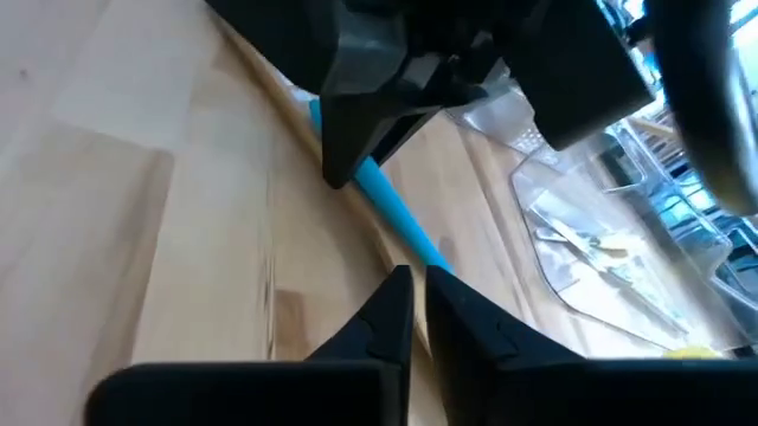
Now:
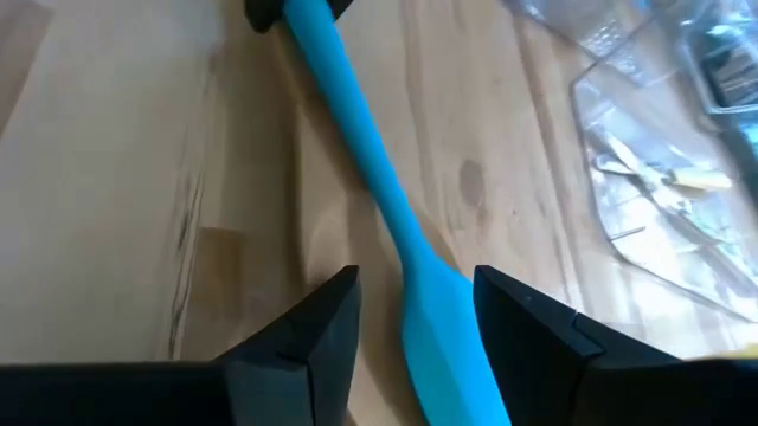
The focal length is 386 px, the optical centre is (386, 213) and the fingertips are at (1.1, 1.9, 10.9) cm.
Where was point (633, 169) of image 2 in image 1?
[566, 237]
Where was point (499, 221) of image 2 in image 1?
[471, 280]
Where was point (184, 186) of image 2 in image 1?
[262, 263]
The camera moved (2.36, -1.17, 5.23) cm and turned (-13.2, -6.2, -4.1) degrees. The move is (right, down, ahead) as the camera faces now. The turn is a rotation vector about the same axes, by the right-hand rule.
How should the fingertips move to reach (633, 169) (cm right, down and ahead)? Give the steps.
Same point in image 1: (566, 237)
Lens distortion: small, but there's too little parallax to triangulate reliably
Estimated depth ≈ 28.9 cm
Right of the camera ≈ 18.7 cm
Down from the camera ≈ -3.3 cm
Offset = (right, down, depth) - fingertips = (18.7, -3.3, 28.9) - (1.1, 1.9, 10.9) = (17.6, -5.2, 18.0) cm
Is that point where the fingertips would close? no
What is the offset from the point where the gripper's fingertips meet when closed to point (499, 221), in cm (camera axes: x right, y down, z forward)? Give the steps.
Same point in image 1: (471, 280)
Lens distortion: small
Corrected for the turn = (471, 280) rotated by (13.2, 6.2, 4.1) degrees = (513, 199)
Disparity in y = 199 - 221 = -22 px
Pixels from centre = 199 - 213 = -14 px
Depth = (focal length · move down - pixels from centre · move ahead) / disparity = (386 · (-1.17) - (-14) · 5.23) / (-22) = (-451.62 - (-73.22)) / (-22) = -378.4 / (-22) = 17.2 cm
Right of the camera = (x - centre x) · depth / focal length = (499 - 386) · 17.2 / 386 = 5.0 cm
Down from the camera = (y - centre y) · depth / focal length = (221 - 213) · 17.2 / 386 = 0.4 cm
Offset = (right, down, depth) - fingertips = (5.0, 0.4, 17.2) - (1.1, 1.9, 10.9) = (3.9, -1.5, 6.3) cm
Is that point where the fingertips would close? no
